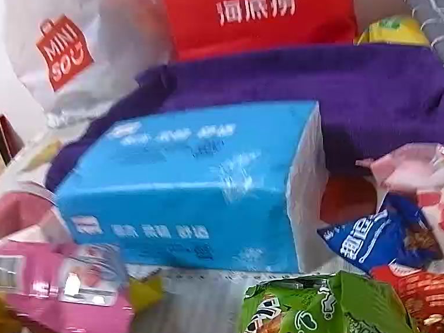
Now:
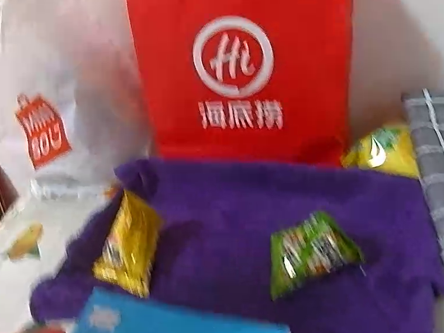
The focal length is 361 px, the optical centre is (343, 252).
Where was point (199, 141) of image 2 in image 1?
[217, 40]
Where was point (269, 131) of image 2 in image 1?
[283, 17]
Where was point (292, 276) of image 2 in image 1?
hidden
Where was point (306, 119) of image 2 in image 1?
[317, 4]
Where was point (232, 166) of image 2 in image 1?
[250, 55]
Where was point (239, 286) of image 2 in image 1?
hidden
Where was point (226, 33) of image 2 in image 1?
out of view
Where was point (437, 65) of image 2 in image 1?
out of view
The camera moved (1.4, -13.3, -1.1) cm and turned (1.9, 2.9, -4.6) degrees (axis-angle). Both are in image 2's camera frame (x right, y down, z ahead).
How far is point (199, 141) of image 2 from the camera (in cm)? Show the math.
In image 1: (217, 40)
Lens distortion: too large to triangulate
Depth ≈ 37.9 cm
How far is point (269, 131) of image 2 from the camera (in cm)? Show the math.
In image 1: (283, 17)
Lens distortion: too large to triangulate
Depth ≈ 36.4 cm
